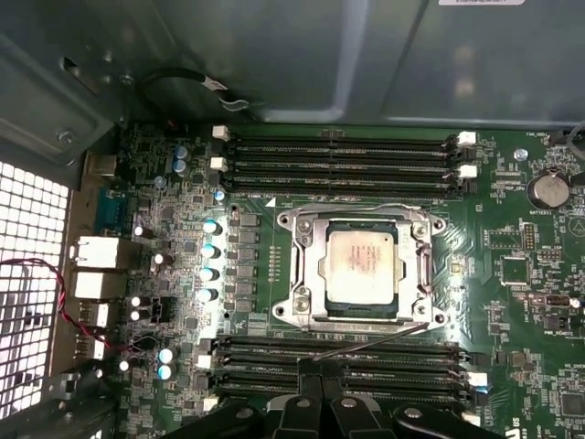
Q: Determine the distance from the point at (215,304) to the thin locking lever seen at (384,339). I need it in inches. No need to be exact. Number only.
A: 4
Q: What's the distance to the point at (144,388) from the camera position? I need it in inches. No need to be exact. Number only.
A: 8
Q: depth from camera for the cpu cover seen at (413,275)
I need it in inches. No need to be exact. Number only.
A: 8
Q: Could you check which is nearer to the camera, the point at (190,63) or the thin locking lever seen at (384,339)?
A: point at (190,63)
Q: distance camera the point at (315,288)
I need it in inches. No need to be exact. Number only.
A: 8
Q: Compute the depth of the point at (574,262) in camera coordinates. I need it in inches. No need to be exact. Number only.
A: 8
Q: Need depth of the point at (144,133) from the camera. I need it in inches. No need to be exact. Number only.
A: 9
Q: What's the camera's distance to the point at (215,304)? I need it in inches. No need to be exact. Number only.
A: 9
